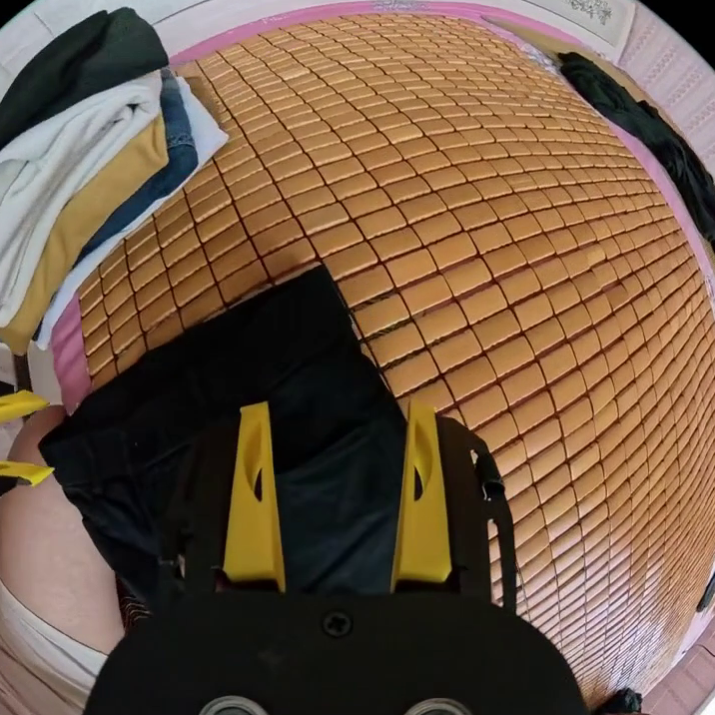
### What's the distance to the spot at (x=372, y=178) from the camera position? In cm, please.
22.5

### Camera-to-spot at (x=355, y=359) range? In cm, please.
18.0

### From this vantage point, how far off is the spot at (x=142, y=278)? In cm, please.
20.6

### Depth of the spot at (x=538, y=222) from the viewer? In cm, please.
22.0

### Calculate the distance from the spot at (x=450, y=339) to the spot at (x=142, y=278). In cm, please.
27.0

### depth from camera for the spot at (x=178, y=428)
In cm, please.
17.3

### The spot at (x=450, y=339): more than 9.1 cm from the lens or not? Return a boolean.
true

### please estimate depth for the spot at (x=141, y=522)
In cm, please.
15.6

